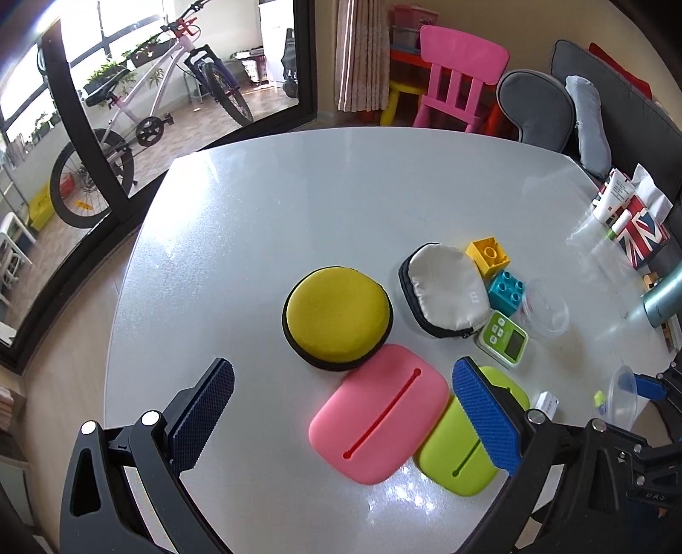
Q: Am I right that the pink pouch at pixel (379, 418) is closer to the camera than point (248, 293), or not? (yes/no)
A: Yes
Q: Let me know whether the green pouch at pixel (464, 443) is farther from the camera than 30cm. (yes/no)
A: No
Q: what is distance of point (457, 329) to the camera
In cm, please.
A: 18.3cm
Q: Compute the depth of point (456, 458) in camera coordinates. In cm, please.
A: 13.9cm
Q: Is point (340, 226) further back in the scene than point (475, 335)? (yes/no)
A: Yes
Q: How far is it from the green pouch at pixel (464, 443) over to the pink pouch at pixel (379, 418)? In cm, please.
A: 6.5cm
Q: Using depth, how far is point (232, 276) from point (340, 226)? In cm, please.
A: 11.6cm
Q: I'm wondering how far point (457, 329) is from point (475, 335). In cm, please.
A: 3.3cm
